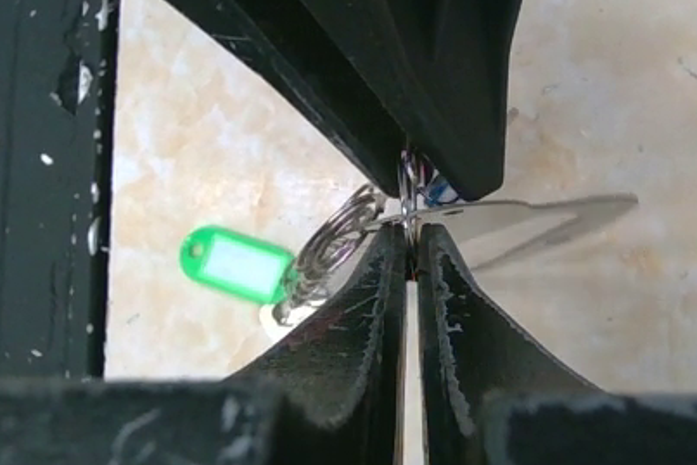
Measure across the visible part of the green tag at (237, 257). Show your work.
Actual span: about 2.3 cm
Endpoints: (226, 292), (244, 236)
Span in the image = sqrt((244 - 226)^2 + (292 - 236)^2) = 59 px
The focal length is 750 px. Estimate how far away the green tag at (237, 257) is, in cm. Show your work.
Depth = focal length * actual span / span in the image = 750 * 2.3 / 59 = 29.2 cm
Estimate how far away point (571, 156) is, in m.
0.279
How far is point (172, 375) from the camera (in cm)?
28.9
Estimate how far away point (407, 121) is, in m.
0.125
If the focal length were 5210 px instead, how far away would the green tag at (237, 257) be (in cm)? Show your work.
Depth = focal length * actual span / span in the image = 5210 * 2.3 / 59 = 203.1 cm
